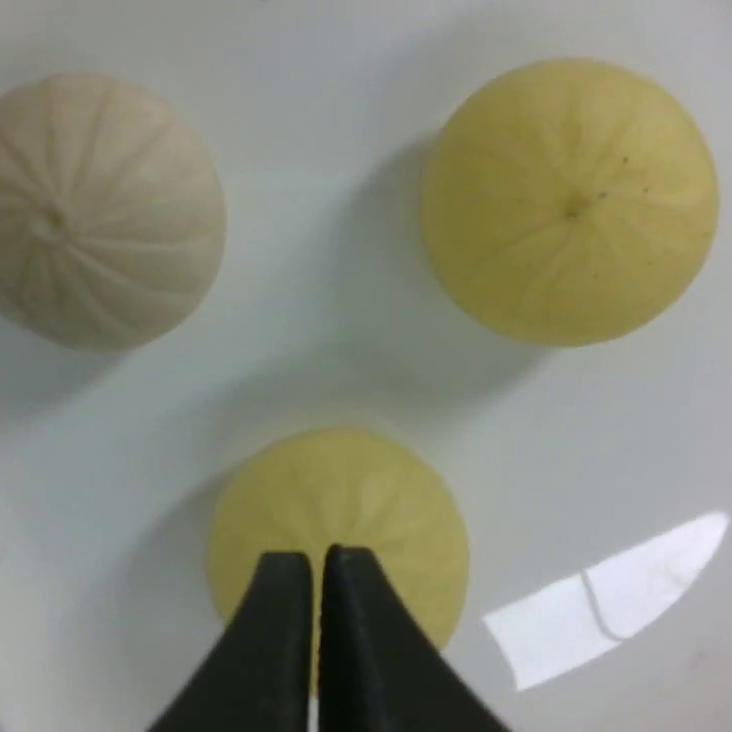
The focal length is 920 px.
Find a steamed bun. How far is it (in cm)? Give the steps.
Position in the image: (85, 212)
Edges: (21, 325), (154, 98)
Apparent span = √((154 - 21)² + (325 - 98)²) = 263 px
Real span ≈ 4.6 cm
Depth = focal length × real span / apparent span = 920 × 4.6 / 263 = 16.1 cm
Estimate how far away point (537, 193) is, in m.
0.159
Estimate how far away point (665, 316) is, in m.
0.212
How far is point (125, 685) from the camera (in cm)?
21.4
